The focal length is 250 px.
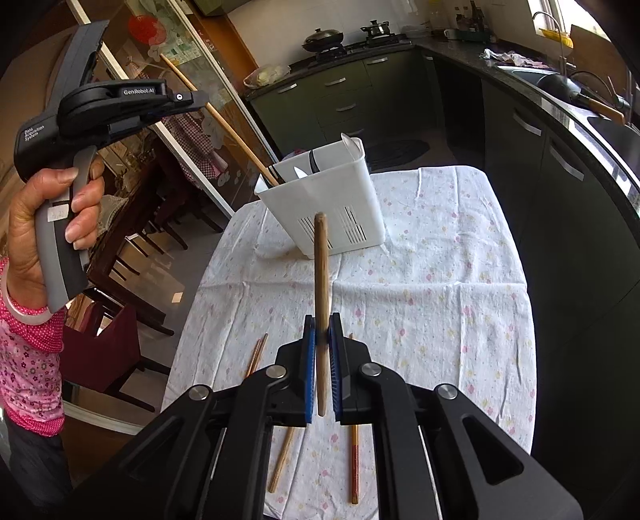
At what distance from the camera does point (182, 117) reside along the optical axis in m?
1.014

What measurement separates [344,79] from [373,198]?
5.225ft

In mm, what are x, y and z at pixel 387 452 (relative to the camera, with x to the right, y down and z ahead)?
(17, 46, 45)

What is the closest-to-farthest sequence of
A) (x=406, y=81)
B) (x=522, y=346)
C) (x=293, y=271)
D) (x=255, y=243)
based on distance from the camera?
(x=522, y=346) → (x=293, y=271) → (x=255, y=243) → (x=406, y=81)

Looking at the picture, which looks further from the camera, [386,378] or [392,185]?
[392,185]

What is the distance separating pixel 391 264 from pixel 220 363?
0.320 meters

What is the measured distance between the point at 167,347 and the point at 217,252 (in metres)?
1.461

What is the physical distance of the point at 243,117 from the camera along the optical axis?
1.518m

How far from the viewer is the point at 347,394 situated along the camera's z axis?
7.1cm

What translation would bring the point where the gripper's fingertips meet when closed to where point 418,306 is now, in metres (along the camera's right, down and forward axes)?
(0.130, 0.018, 0.170)

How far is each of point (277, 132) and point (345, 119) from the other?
55.1 centimetres

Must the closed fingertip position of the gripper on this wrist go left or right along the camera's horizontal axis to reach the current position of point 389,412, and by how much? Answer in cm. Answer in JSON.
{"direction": "right", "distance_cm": 1.9}

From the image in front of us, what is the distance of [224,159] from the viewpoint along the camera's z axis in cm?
132.1

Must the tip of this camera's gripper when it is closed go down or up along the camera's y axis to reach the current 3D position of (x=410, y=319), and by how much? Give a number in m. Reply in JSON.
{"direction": "down", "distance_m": 0.035}

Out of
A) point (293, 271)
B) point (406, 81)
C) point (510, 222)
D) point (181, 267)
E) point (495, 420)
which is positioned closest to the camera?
point (495, 420)

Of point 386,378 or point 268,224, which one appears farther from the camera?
point 268,224

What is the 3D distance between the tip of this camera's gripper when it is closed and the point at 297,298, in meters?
0.259

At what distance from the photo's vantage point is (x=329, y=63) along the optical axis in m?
1.255

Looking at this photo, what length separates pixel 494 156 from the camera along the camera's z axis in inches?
28.25

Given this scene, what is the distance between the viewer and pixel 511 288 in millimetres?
249

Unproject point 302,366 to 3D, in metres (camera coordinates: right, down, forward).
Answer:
(-0.005, 0.036, 0.083)

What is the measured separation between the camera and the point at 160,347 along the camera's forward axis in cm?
154.5

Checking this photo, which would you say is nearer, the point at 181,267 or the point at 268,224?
the point at 268,224

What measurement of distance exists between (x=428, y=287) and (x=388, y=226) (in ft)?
0.444

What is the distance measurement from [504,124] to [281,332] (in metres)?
0.894

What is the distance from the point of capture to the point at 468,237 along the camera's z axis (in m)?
0.319

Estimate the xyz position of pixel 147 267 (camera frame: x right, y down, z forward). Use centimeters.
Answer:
(-197.9, 4.2, 238.0)
